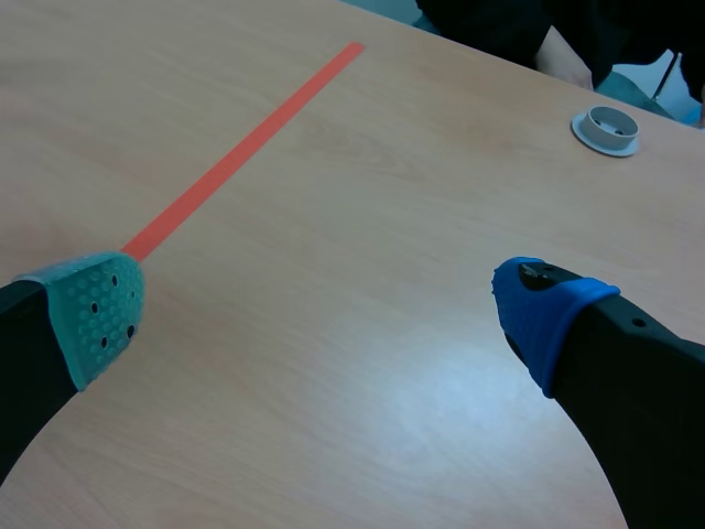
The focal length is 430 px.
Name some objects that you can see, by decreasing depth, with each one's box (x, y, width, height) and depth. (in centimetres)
1. grey plastic cable grommet: [571, 106, 68, 52], 48.1 cm
2. red tape strip: [122, 42, 243, 219], 34.4 cm

